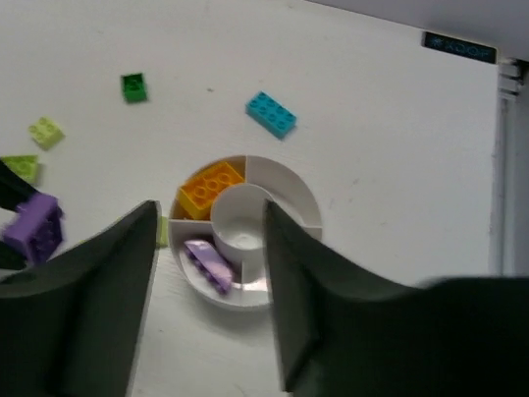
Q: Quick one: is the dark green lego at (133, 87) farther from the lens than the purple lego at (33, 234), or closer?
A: farther
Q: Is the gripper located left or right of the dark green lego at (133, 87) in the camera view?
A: right
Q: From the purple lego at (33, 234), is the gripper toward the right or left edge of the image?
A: right
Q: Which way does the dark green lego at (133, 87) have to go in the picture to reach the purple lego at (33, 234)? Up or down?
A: down
